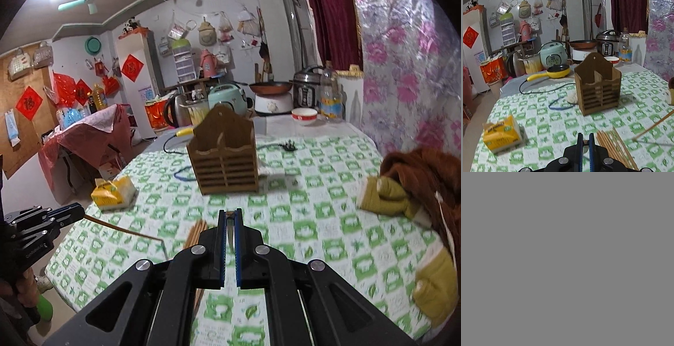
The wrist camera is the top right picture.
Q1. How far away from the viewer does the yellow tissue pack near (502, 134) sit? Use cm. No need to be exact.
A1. Roughly 30cm

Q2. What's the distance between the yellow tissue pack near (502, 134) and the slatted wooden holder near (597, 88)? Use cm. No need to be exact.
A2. Roughly 33cm

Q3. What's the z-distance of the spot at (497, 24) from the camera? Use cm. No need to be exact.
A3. Roughly 196cm

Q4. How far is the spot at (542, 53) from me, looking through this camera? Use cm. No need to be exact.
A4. Roughly 96cm

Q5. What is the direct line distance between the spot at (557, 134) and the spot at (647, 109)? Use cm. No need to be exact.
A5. Roughly 33cm

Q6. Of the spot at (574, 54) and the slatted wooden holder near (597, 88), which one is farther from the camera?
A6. The spot at (574, 54)

